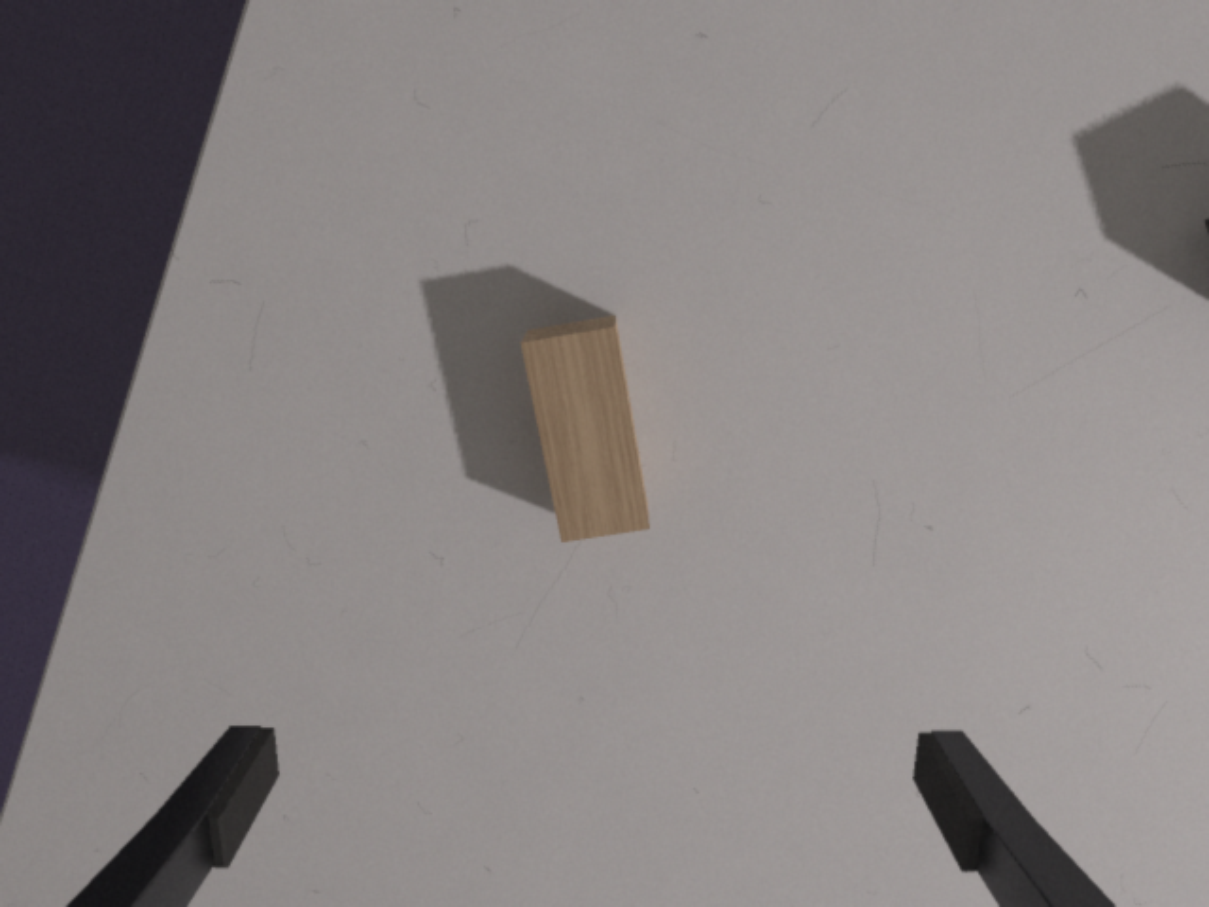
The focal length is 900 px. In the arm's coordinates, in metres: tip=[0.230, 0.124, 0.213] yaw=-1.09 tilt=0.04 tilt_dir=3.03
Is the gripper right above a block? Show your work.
Block: pixel (586, 427)
Where the gripper would land: (609, 443)
Gap right in the picture ≈ -0.008 m
Gap up in the picture ≈ 0.005 m
Picture right, in the arm's axes = (cos(yaw), sin(yaw)) = (cos(-1.09), sin(-1.09)) = (0.462, -0.887)
Picture up, in the arm's axes = (-sin(yaw), cos(yaw)) = (0.887, 0.462)
Move = gap right × picture right + gap up × picture up = -0.008 × (0.462, -0.887) + 0.005 × (0.887, 0.462) = (0.001, 0.009) m
Target = tip + move = (0.230, 0.124) + (0.001, 0.009) = (0.231, 0.133) m
Distance to move = √(0.001² + 0.009²) = 0.009 m
Lined up (within 0.02 m)? 0.009 < 0.02, so yes
